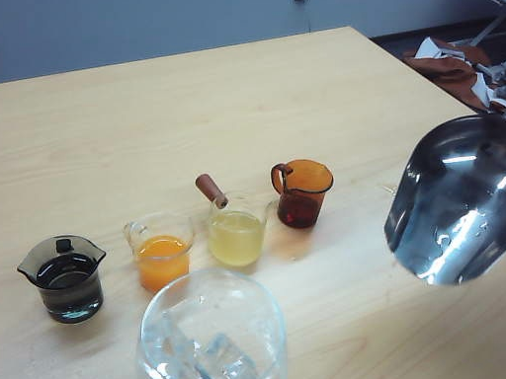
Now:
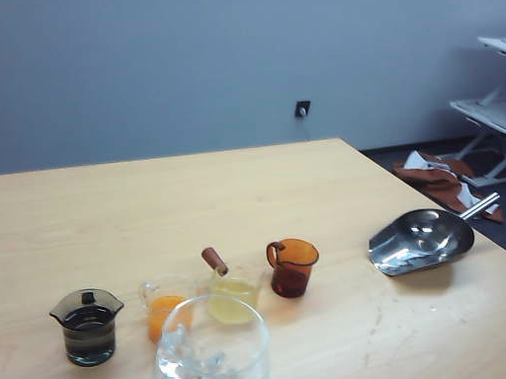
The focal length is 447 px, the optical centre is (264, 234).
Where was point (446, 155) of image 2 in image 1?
[461, 41]
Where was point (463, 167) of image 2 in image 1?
[478, 54]
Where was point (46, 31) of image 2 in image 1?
out of view
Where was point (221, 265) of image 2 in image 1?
[220, 195]
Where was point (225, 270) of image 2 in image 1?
[225, 202]
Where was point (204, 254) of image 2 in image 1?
[198, 182]
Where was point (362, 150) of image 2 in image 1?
[372, 38]
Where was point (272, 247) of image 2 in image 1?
[277, 170]
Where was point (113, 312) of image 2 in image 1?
[94, 262]
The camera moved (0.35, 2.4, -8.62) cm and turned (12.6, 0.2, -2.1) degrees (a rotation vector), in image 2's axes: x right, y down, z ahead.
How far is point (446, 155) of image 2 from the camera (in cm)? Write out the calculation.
Same point in image 1: (461, 41)
Lens distortion: small
With the camera's turn undone = (461, 41) rotated by (-12.6, -0.2, 2.1) degrees = (451, 156)
Shift in x = 451 - 446 = 5 px, too small to triangulate
Depth: about 311.6 cm
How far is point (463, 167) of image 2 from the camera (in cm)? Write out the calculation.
Same point in image 1: (478, 54)
Lens distortion: small
With the camera's turn undone = (478, 54) rotated by (-12.6, -0.2, 2.1) degrees = (468, 168)
Shift in x = 468 - 463 = 5 px, too small to triangulate
Depth: about 289.8 cm
